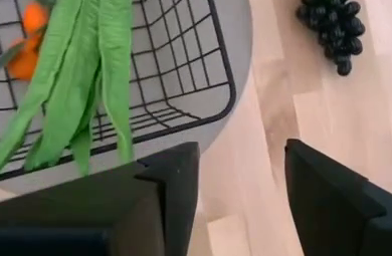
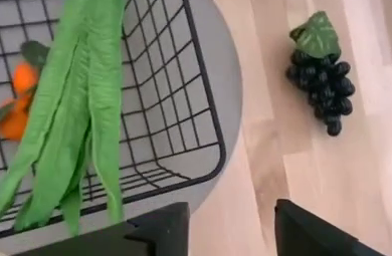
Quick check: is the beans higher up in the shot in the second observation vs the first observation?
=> No.
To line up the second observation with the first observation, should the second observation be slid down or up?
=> Up.
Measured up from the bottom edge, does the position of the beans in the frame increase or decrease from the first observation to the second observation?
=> Decrease.
